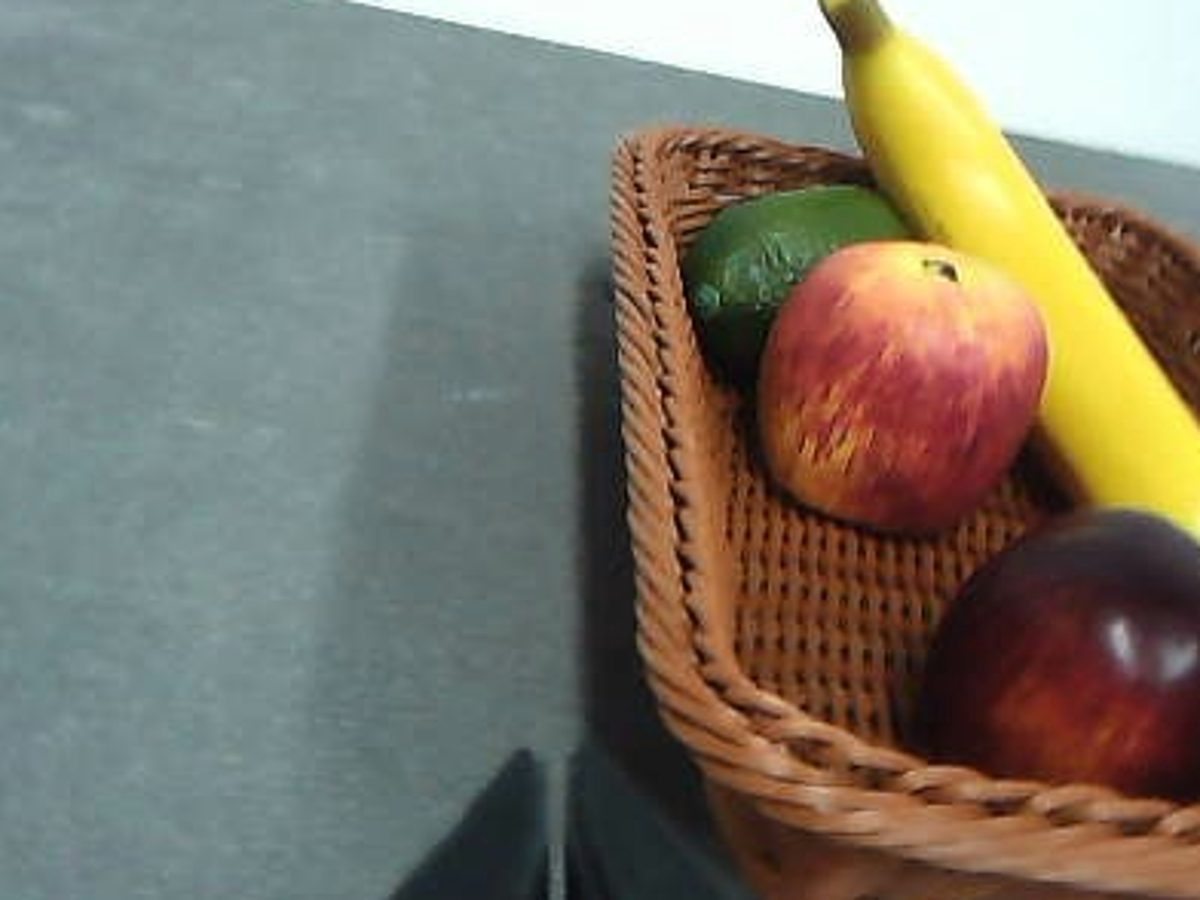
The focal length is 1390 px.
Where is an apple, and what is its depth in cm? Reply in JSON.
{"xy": [898, 390], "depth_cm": 32.8}
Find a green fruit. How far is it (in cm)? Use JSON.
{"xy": [751, 255], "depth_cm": 38.8}
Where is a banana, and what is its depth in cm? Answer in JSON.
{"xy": [1125, 439], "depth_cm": 36.2}
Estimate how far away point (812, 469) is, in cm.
34.8
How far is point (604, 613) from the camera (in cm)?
33.2
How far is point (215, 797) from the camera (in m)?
0.264
